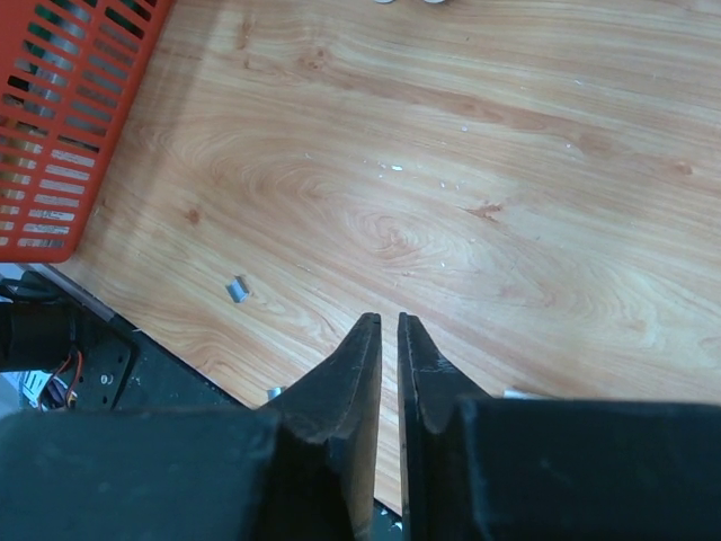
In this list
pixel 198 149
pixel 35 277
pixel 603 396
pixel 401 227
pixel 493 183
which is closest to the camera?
pixel 603 396

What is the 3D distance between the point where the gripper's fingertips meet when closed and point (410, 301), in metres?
0.18

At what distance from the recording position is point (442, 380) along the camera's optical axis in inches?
3.59

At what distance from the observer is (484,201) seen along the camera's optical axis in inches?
12.15

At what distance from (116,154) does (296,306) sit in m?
0.28

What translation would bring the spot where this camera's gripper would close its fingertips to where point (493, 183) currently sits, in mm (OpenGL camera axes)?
(84, 74, -158)

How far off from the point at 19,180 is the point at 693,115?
0.51 meters

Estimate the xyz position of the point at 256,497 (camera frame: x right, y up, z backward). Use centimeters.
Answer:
(-0.8, -1.7, -3.6)

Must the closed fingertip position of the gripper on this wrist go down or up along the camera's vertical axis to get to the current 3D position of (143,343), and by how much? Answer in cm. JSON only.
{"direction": "down", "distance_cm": 4.8}

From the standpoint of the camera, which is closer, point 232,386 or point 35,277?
point 232,386

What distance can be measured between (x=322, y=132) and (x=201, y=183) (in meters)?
0.13

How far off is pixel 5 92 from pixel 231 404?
30.5 centimetres

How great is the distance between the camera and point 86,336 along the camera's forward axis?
1.541ft

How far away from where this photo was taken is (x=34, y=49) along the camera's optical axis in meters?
0.41

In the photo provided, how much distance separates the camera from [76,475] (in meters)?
0.03

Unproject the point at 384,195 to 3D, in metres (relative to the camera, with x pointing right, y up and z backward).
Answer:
(0.018, 0.054, -0.345)

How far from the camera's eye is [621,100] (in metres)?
0.28

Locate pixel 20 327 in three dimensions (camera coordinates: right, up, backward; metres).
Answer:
(-0.291, -0.049, -0.430)

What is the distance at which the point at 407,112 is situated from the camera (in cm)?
34.4

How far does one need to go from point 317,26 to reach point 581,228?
26.7 centimetres

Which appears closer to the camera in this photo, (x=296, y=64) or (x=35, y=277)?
(x=296, y=64)

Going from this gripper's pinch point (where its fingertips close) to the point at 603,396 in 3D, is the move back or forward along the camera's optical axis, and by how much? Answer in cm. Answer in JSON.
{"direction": "forward", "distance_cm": 11.2}

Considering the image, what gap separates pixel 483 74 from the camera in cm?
31.9

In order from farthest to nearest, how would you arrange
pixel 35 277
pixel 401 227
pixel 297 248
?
pixel 35 277 > pixel 297 248 > pixel 401 227

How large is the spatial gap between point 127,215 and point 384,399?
319mm

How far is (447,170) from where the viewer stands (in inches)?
12.74

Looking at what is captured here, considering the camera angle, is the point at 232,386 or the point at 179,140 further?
the point at 179,140
